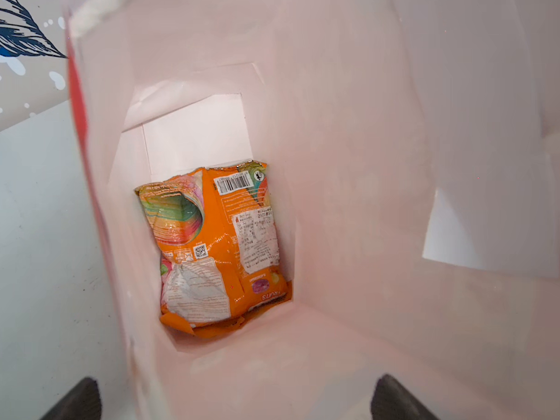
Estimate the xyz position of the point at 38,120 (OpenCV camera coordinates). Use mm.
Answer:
(-361, -125, 415)

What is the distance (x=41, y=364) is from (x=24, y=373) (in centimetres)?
1.5

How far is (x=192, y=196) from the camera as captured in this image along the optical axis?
27.1 cm

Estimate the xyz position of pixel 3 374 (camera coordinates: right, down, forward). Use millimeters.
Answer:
(-252, 141, 247)

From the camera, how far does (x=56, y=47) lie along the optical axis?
414mm

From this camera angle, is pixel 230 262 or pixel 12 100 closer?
pixel 230 262

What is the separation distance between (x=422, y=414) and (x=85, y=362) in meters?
0.30

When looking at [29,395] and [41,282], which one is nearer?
[29,395]

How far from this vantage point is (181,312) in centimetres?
26.7

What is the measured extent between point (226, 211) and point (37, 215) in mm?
247

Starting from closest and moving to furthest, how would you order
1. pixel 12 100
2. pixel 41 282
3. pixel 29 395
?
pixel 29 395 → pixel 41 282 → pixel 12 100

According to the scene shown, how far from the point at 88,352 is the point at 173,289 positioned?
105 mm

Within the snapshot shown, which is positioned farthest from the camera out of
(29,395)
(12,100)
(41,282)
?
(12,100)

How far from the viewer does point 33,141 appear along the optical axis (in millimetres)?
392

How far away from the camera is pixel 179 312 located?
0.875 ft

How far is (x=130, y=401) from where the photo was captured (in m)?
0.26

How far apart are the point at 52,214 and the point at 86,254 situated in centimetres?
7.5

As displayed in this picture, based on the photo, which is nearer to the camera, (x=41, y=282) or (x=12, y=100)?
(x=41, y=282)

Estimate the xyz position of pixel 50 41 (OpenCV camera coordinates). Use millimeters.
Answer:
(-331, -227, 404)

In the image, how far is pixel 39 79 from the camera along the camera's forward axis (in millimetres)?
415

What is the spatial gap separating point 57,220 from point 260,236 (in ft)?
0.82

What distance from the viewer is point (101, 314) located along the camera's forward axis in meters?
0.29

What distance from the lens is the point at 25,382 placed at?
247mm
